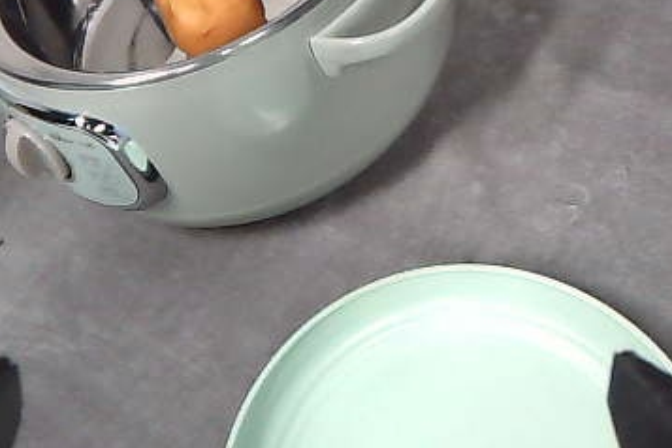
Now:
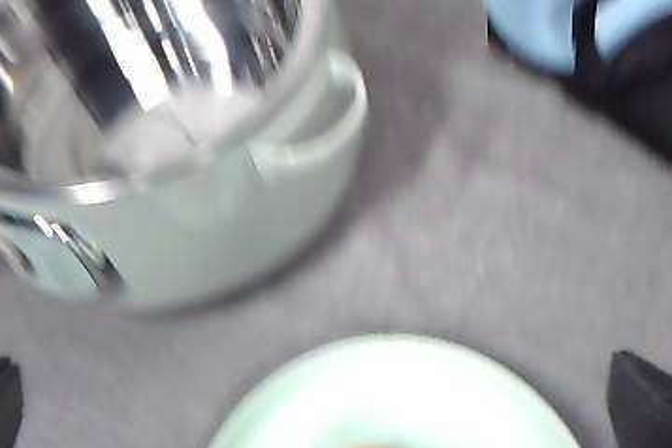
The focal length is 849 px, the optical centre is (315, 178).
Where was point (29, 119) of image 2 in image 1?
[83, 13]
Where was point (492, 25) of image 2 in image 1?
out of view
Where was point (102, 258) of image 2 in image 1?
[145, 163]
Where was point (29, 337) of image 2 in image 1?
[77, 250]
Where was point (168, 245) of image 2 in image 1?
[214, 146]
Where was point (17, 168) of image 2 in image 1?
[67, 62]
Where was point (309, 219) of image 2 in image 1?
[381, 127]
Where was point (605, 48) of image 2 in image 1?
out of view
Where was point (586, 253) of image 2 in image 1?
out of view
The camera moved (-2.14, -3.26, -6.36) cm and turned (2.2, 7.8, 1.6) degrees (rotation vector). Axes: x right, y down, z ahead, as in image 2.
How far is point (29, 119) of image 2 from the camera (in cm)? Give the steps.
In image 1: (83, 13)
Lens distortion: small
Without the rotation = (83, 13) rotated by (-2.2, -7.8, -1.6) degrees = (-49, 48)
Disparity in x = -49 - 29 = -78 px
Pixels from centre = -49 - 315 = -364 px
Depth = (focal length × move right - pixels from centre × move ahead) / disparity = (849 × (-2.14) - (-364) × (-6.36)) / (-78) = (-1816.86 - 2315.04) / (-78) = -4131.9 / (-78) = 53.0 cm
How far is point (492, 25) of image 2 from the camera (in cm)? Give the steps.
In image 1: out of view, so can't triangulate
Estimated depth ≈ 58.1 cm
